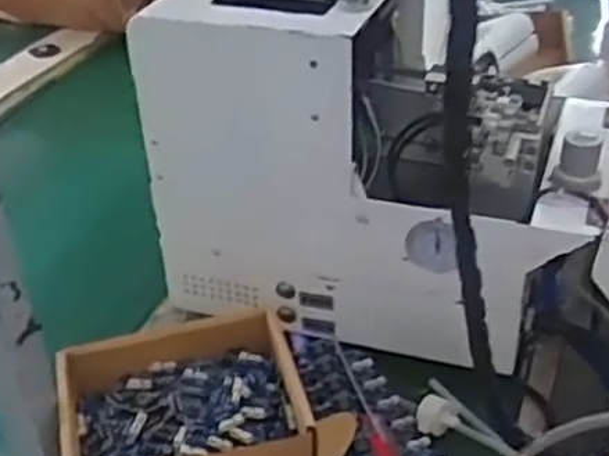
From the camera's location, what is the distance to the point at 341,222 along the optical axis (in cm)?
66.3

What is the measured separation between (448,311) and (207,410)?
19.8 cm

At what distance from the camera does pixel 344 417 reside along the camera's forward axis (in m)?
0.643

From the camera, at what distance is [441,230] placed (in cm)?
63.6

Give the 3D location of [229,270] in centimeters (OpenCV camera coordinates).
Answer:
(-6.2, 3.6, 72.4)

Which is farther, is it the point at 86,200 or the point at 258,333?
the point at 86,200

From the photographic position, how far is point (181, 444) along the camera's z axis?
23.60 inches

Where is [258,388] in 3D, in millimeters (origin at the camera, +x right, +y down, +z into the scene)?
(-34, 119, 646)

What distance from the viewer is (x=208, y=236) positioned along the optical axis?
0.711 metres

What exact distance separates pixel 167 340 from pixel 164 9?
24.7cm

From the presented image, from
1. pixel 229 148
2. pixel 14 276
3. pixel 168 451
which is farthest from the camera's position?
pixel 229 148

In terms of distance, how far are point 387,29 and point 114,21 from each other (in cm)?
76.5

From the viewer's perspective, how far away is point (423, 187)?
71.3cm

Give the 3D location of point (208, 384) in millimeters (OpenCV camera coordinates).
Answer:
(-71, 117, 653)

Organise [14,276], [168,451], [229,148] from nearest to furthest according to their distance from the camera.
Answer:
[14,276] < [168,451] < [229,148]

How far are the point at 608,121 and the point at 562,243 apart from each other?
20.3 centimetres

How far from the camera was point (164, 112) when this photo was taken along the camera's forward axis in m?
0.658

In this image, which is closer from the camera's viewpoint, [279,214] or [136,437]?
[136,437]

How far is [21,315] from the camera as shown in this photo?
1.814 ft

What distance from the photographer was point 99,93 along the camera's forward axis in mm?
1266

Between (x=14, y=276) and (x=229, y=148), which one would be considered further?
(x=229, y=148)

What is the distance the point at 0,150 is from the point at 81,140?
11.8 centimetres

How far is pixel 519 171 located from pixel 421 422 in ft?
0.655
